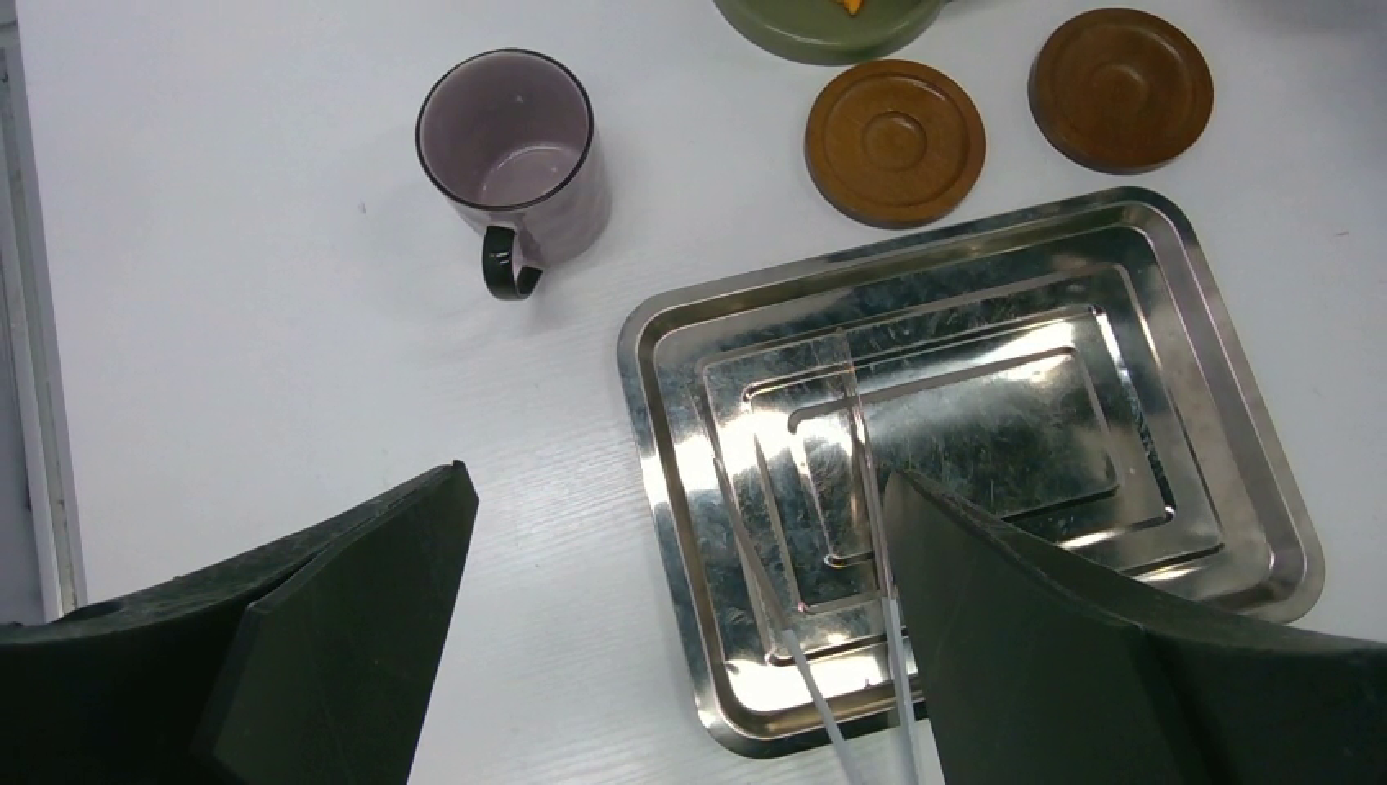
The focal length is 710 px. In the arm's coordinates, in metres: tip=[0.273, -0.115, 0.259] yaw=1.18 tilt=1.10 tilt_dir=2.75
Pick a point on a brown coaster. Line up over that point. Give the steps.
Brown coaster: pixel (893, 138)
Spot straight below the gripper: (704, 523)
Offset right in the picture ≈ 0.116 m
Offset up in the picture ≈ 0.231 m
Picture right, in the arm's axes = (cos(yaw), sin(yaw)) = (cos(1.18), sin(1.18)) = (0.381, 0.925)
Picture up, in the arm's axes = (-sin(yaw), cos(yaw)) = (-0.925, 0.381)
Move = offset right × picture right + offset up × picture up = 0.116 × (0.381, 0.925) + 0.231 × (-0.925, 0.381) = (-0.169, 0.195) m
New position = tip + move = (0.273, -0.115) + (-0.169, 0.195) = (0.104, 0.080) m
Distance to move = √((-0.169)² + 0.195²) = 0.258 m
Lined up before the move (within 0.02 m)? 0.258 ≥ 0.02, so no
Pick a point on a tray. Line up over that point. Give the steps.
Tray: pixel (1027, 326)
Spot straight below the gripper: (704, 523)
Offset right in the picture ≈ 0.189 m
Offset up in the picture ≈ 0.114 m
Picture right, in the arm's axes = (cos(yaw), sin(yaw)) = (cos(1.18), sin(1.18)) = (0.381, 0.925)
Picture up, in the arm's axes = (-sin(yaw), cos(yaw)) = (-0.925, 0.381)
Move = offset right × picture right + offset up × picture up = 0.189 × (0.381, 0.925) + 0.114 × (-0.925, 0.381) = (-0.033, 0.218) m
New position = tip + move = (0.273, -0.115) + (-0.033, 0.218) = (0.240, 0.103) m
Distance to move = √((-0.033)² + 0.218²) = 0.220 m
Lined up before the move (within 0.02 m)? 0.220 ≥ 0.02, so no
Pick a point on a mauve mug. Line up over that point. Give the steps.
Mauve mug: pixel (507, 130)
Spot straight below the gripper: (704, 523)
Offset right in the picture ≈ -0.111 m
Offset up in the picture ≈ 0.218 m
Picture right, in the arm's axes = (cos(yaw), sin(yaw)) = (cos(1.18), sin(1.18)) = (0.381, 0.925)
Picture up, in the arm's axes = (-sin(yaw), cos(yaw)) = (-0.925, 0.381)
Move = offset right × picture right + offset up × picture up = -0.111 × (0.381, 0.925) + 0.218 × (-0.925, 0.381) = (-0.244, -0.020) m
New position = tip + move = (0.273, -0.115) + (-0.244, -0.020) = (0.029, -0.135) m
Distance to move = √((-0.244)² + (-0.020)²) = 0.245 m
Lined up before the move (within 0.02 m)? 0.245 ≥ 0.02, so no
